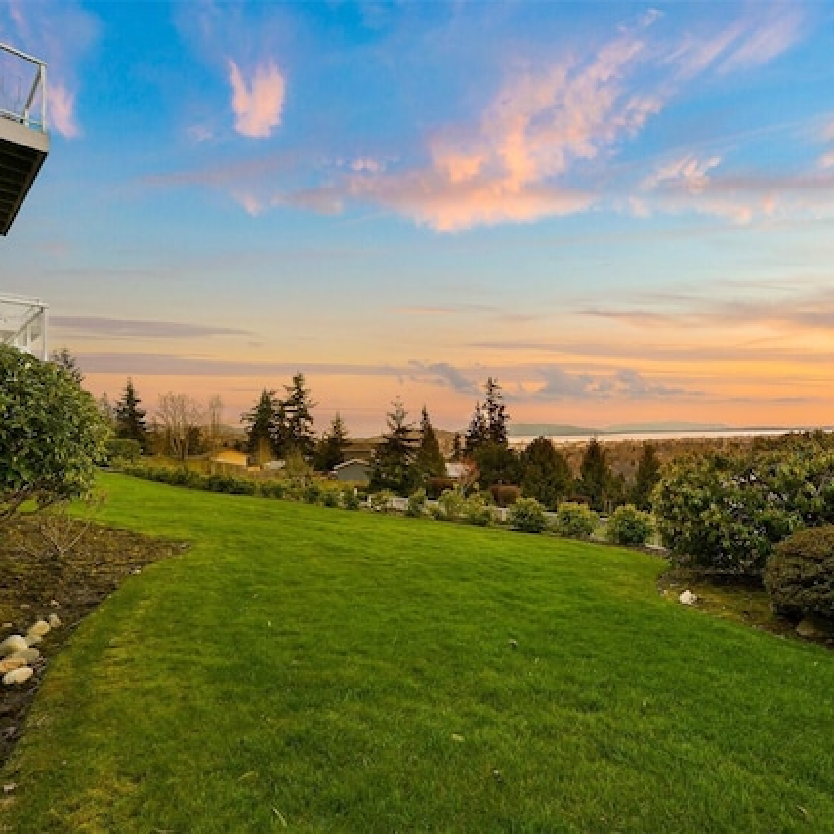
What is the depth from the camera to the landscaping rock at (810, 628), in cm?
515.6
